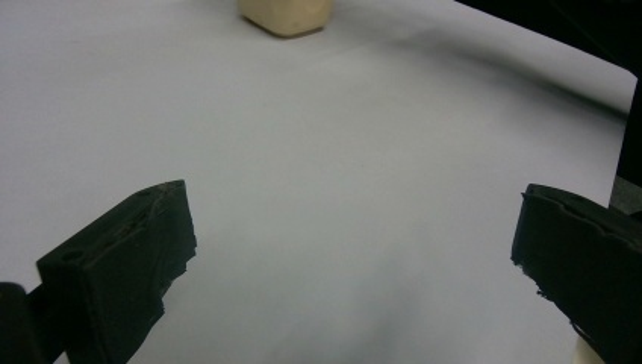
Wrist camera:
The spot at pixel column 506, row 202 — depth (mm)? That's 222 millimetres.
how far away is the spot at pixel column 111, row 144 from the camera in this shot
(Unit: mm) 197 millimetres from the camera.
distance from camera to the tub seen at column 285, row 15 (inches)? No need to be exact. The tub seen at column 285, row 15 sits about 12 inches away.
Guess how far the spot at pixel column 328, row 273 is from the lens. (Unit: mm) I'd estimate 163 millimetres.
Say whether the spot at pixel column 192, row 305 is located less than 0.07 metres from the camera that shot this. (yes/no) No.
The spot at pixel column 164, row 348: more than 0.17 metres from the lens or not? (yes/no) No.
